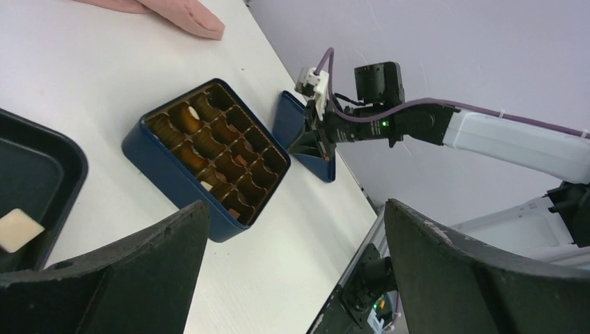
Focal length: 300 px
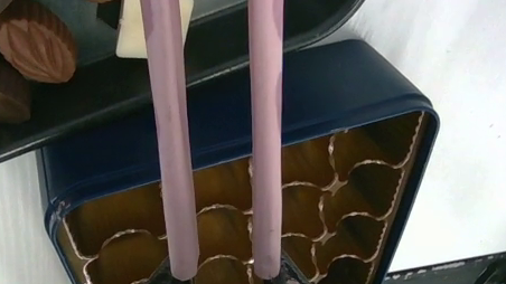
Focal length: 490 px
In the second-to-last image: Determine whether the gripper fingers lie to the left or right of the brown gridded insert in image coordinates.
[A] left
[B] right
B
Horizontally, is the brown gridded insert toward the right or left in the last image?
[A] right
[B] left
A
